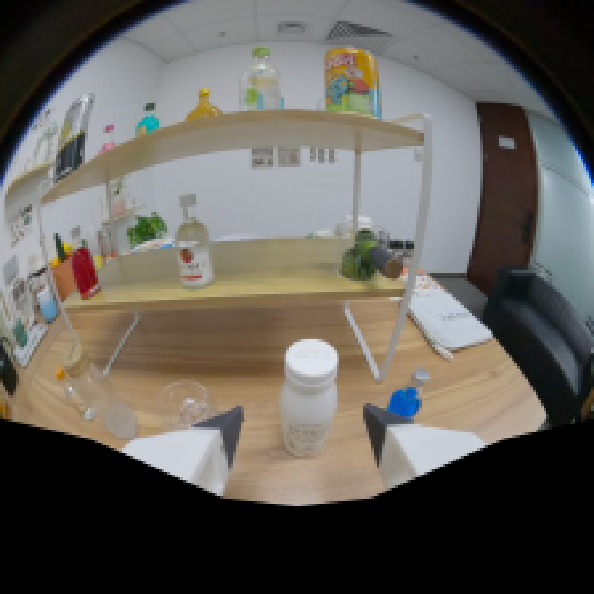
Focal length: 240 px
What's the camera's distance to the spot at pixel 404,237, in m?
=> 2.16
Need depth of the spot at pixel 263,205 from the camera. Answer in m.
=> 1.89
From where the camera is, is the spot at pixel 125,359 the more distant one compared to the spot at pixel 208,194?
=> no
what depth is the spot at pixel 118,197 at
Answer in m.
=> 1.03
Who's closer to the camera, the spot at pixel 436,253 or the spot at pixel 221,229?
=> spot at pixel 221,229
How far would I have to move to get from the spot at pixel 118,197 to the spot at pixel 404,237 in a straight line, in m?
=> 2.52
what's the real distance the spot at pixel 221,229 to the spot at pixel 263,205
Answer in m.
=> 0.44
